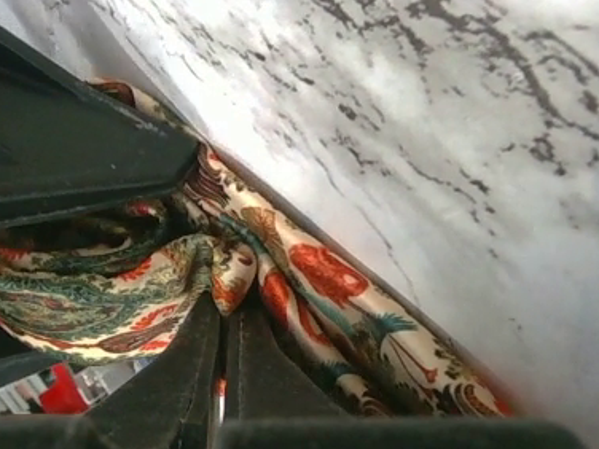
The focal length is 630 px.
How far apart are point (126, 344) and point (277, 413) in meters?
0.074

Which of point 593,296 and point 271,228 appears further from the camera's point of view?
point 271,228

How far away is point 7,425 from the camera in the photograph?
0.033 meters

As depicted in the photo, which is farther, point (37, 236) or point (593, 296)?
point (37, 236)

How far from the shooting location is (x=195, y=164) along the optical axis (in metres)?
0.129

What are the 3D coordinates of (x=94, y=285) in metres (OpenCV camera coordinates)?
(-0.043, 0.013, 0.129)

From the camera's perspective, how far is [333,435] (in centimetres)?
3.4

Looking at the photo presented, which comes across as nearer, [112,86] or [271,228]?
[271,228]

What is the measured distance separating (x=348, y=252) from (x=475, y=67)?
48mm

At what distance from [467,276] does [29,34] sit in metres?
0.178

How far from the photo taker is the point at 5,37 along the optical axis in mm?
132

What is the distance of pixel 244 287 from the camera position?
4.91 inches

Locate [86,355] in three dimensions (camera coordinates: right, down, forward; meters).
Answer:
(-0.051, 0.031, 0.146)

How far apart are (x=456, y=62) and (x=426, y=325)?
0.046 m

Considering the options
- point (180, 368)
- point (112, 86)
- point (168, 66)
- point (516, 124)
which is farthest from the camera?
point (112, 86)

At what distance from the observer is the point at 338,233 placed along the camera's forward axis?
0.106m

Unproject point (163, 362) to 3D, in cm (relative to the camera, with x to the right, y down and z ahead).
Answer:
(-2.2, 2.2, 10.0)

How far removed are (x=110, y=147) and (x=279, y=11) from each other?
0.053 meters

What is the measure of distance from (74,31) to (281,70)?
0.095m

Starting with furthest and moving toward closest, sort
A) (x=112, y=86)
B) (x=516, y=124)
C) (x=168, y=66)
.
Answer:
(x=112, y=86) > (x=168, y=66) > (x=516, y=124)

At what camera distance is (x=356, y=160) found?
0.091m

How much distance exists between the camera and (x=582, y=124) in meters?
0.059

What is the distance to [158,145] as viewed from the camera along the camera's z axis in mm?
126
